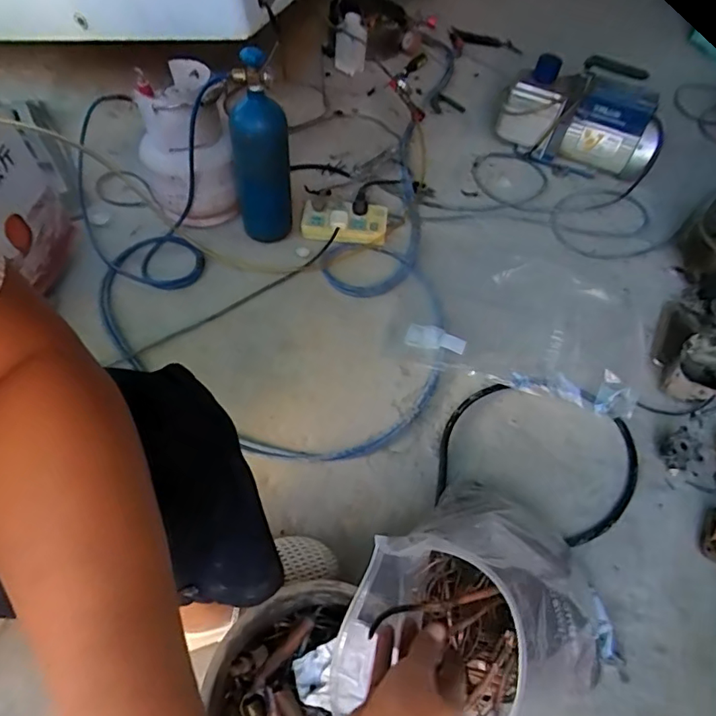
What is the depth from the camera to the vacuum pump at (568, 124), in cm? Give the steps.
Edge pixels: (494, 125), (660, 127)
True size across the line of sight ≈ 40.8 cm
Size in the image = sqrt((660 - 494)^2 + (127 - 125)^2) = 166 px
Focal length ≈ 510 px
Depth = focal length * true size / size in the image = 510 * 40.8 / 166 = 125.3 cm
